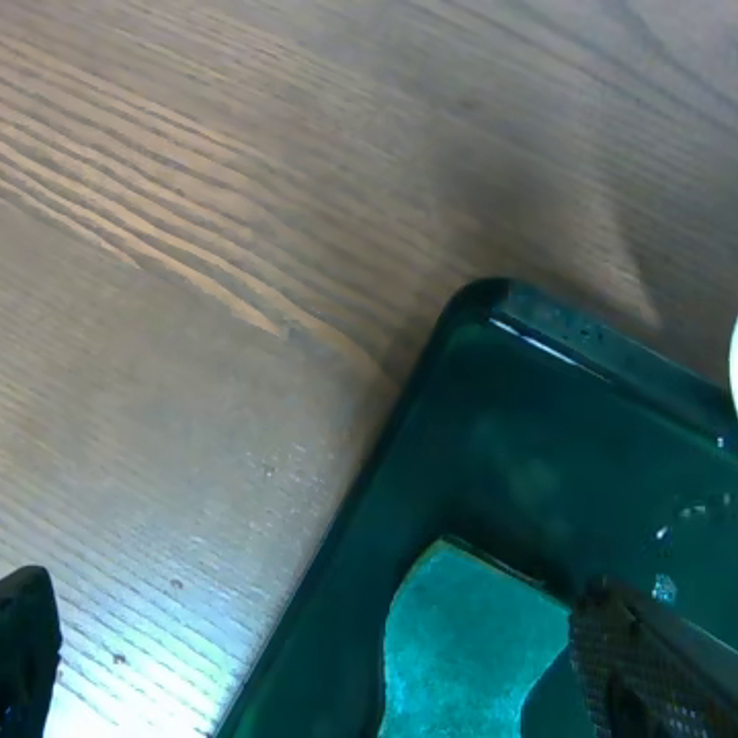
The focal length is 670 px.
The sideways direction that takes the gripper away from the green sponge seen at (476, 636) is left.
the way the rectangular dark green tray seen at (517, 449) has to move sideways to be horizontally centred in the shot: left.
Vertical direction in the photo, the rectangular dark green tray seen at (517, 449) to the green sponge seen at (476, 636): down.
